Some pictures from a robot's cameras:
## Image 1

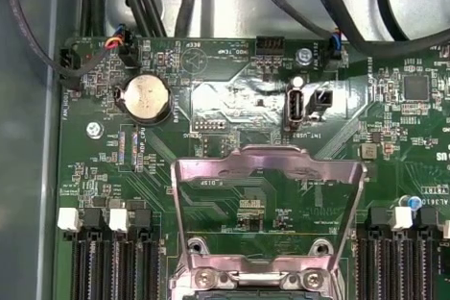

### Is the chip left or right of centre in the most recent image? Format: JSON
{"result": "right"}

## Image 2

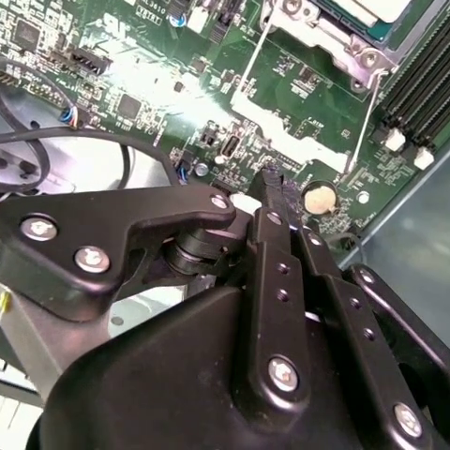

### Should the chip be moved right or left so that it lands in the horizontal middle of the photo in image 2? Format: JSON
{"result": "right"}

